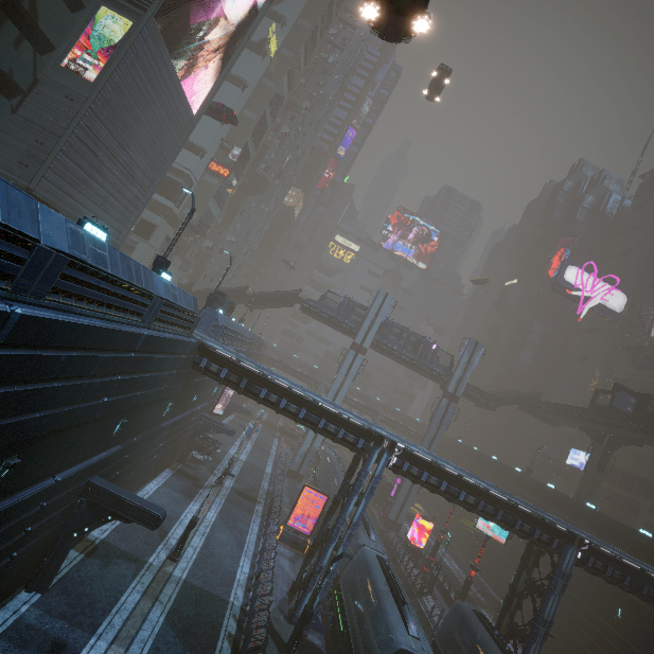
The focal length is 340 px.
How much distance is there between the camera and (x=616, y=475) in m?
49.3

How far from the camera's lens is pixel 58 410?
10.1 m

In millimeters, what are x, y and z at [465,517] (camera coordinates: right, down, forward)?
(20868, 28763, 50999)

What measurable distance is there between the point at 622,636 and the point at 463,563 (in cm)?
1927

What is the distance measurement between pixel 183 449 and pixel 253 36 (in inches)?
2259

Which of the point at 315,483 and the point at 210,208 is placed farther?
the point at 210,208

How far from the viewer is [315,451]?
43.2m

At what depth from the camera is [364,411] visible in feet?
233

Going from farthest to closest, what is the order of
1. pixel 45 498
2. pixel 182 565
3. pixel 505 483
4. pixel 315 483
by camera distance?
pixel 505 483 > pixel 315 483 > pixel 182 565 > pixel 45 498

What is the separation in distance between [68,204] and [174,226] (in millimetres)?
31909

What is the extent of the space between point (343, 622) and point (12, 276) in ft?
74.2

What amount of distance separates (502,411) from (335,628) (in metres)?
71.6

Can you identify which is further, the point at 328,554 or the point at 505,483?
the point at 505,483

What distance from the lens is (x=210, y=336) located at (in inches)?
1002

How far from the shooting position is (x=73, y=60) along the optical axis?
7197 cm

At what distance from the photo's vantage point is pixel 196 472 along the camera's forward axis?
31.8 m

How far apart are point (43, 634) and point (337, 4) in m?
83.5

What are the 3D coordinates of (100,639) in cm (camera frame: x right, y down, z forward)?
(-920, 1267, 1365)

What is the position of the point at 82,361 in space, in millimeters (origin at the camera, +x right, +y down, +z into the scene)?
(-7200, 1032, 9938)

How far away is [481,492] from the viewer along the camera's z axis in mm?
20925

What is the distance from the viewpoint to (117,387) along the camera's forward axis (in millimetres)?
12851

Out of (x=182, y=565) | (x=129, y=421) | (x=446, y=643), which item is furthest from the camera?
(x=446, y=643)

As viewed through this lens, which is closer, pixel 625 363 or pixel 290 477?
pixel 290 477
